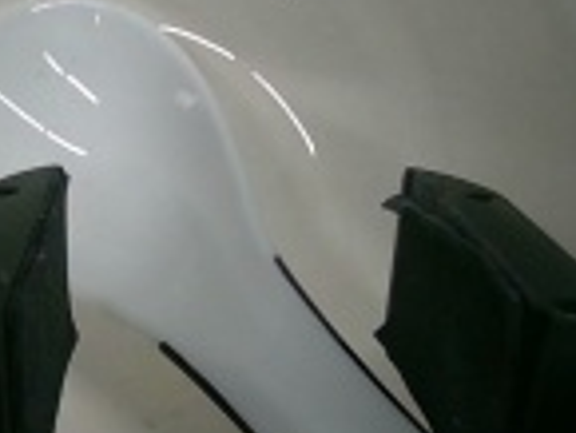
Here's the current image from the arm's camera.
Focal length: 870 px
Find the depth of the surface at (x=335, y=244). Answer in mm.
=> 159
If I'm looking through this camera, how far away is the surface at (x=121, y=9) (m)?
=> 0.146
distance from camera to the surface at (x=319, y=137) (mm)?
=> 159
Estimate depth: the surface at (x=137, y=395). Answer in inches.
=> 6.0
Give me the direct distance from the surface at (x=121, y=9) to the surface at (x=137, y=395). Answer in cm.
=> 6.8
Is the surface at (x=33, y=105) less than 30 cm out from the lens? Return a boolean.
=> True
